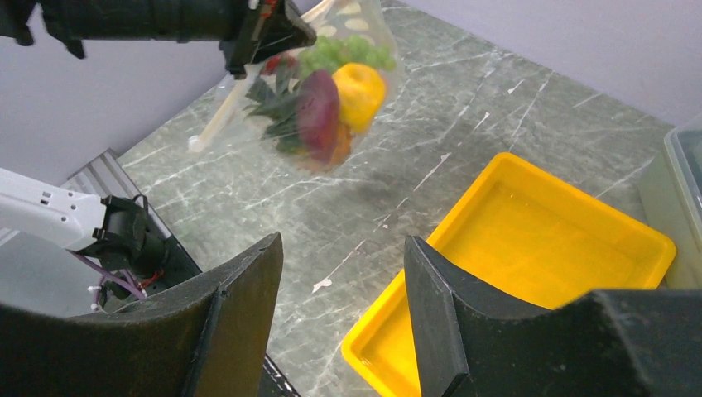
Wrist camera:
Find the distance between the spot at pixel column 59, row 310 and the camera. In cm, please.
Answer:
57.8 centimeters, roughly.
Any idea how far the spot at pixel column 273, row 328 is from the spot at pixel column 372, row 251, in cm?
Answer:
Roughly 18.4 centimeters in a straight line.
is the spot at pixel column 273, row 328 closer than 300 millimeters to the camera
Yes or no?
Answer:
No
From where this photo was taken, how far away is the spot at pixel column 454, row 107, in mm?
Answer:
Somewhere near 669 millimeters.
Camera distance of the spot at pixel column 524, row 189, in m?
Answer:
0.545 meters from the camera.
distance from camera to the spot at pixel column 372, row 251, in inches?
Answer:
21.9 inches.
